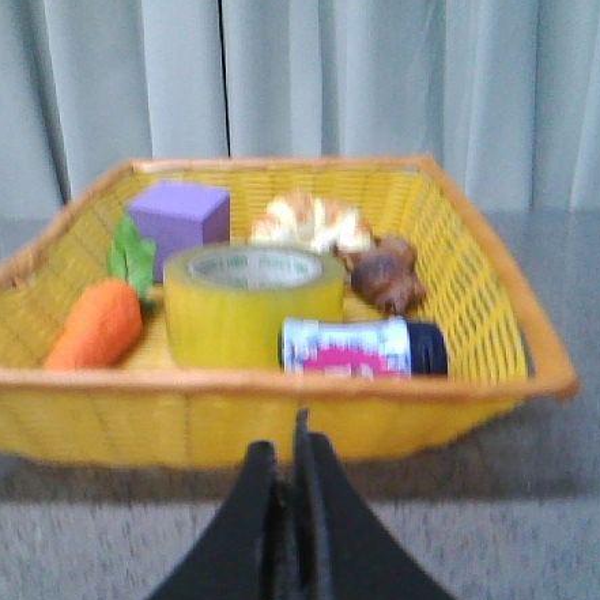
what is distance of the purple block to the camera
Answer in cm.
48.4 cm.
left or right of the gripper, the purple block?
Left.
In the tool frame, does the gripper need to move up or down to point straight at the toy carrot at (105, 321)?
Down.
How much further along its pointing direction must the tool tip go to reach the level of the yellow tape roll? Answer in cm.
24.2 cm.
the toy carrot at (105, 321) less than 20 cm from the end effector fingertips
No.
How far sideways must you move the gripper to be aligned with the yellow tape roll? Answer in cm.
2.9 cm left.
